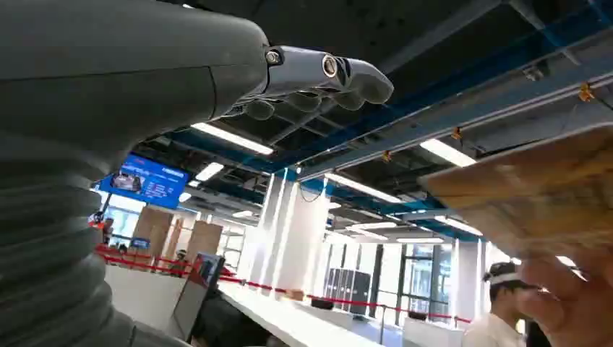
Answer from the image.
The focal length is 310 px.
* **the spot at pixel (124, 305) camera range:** 1.23 metres
